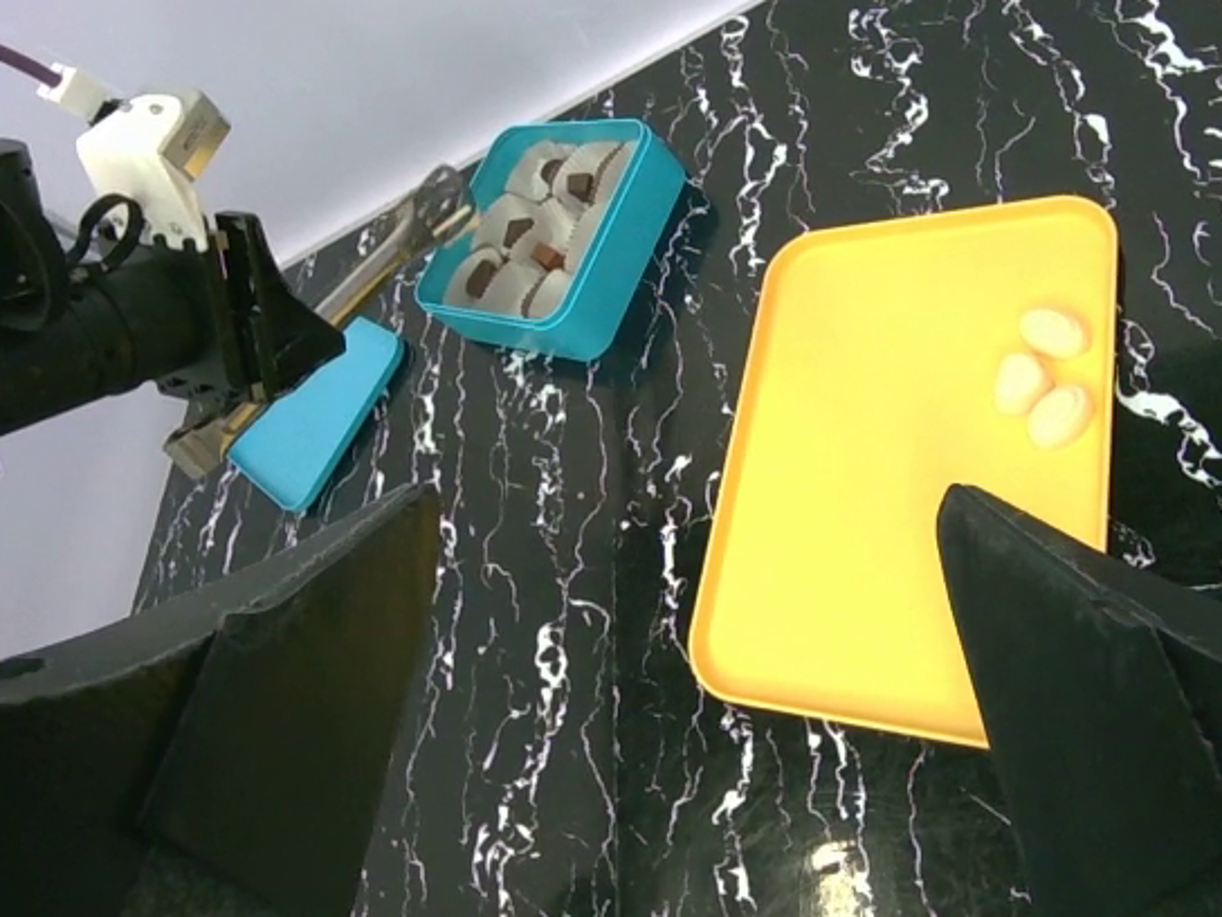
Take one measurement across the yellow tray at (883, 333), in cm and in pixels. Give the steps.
Physical size ≈ 30.9 cm
Opposite edges: (872, 727), (966, 210)
Size in pixels = √((966 − 872)² + (727 − 210)²) = 525 px
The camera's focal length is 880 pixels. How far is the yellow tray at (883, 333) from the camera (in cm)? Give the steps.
Distance from the camera = focal length × physical size / size in pixels = 880 × 30.9 / 525 = 51.8 cm
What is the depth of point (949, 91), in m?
0.60
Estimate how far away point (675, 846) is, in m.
0.48
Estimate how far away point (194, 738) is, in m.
0.08
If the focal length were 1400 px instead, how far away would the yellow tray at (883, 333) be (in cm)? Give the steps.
Distance from the camera = focal length × physical size / size in pixels = 1400 × 30.9 / 525 = 82.4 cm
